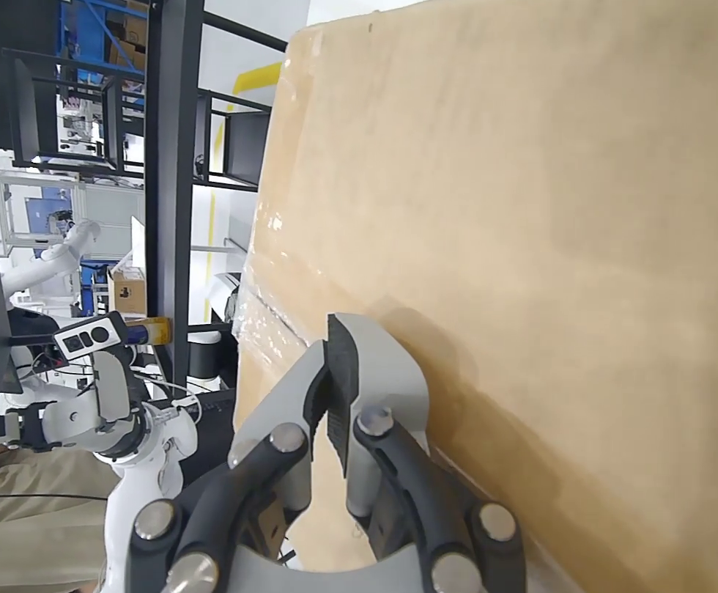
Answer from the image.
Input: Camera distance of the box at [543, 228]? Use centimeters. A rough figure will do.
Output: It's 8 centimeters away.
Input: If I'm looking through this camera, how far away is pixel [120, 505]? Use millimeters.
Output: Close to 403 millimeters.
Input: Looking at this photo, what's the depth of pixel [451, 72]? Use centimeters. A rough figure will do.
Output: The camera is 10 centimeters from pixel [451, 72].
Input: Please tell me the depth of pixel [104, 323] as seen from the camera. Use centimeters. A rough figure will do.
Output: Its depth is about 36 centimeters.
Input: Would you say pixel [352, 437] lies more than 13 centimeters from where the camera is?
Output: No
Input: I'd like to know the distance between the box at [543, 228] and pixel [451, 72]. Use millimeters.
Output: Just about 51 millimeters.
